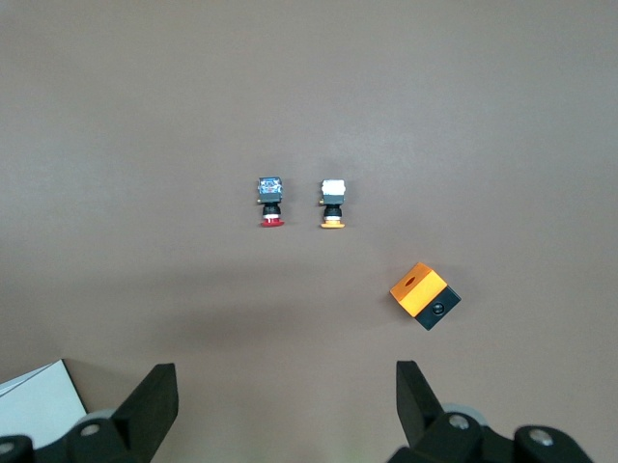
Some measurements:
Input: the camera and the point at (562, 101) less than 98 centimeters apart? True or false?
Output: true
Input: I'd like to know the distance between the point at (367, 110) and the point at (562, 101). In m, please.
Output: Close to 0.32 meters.
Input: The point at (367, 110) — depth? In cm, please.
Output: Looks like 61 centimeters.
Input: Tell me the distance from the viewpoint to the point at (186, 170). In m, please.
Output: 0.62 meters.
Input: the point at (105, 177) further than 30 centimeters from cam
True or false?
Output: true
